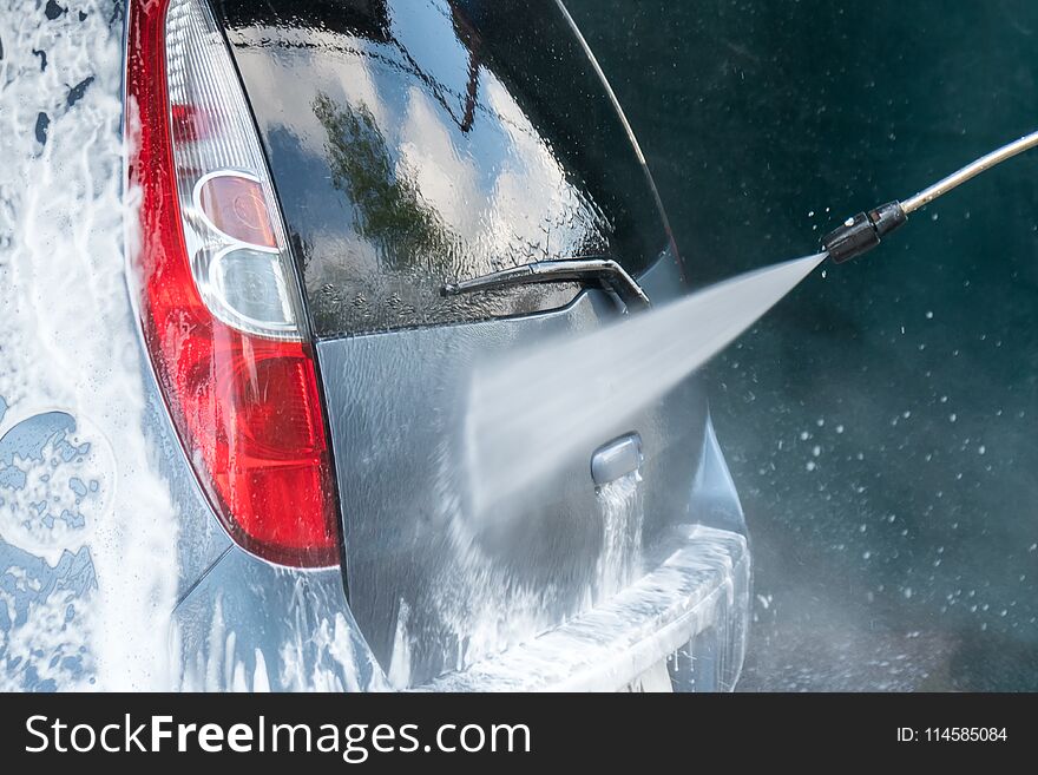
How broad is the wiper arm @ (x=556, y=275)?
0.1 feet.
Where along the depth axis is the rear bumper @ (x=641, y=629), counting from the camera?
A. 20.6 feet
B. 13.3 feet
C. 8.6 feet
C
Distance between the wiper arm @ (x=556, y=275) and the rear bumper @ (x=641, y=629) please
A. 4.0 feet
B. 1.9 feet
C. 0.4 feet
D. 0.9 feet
B
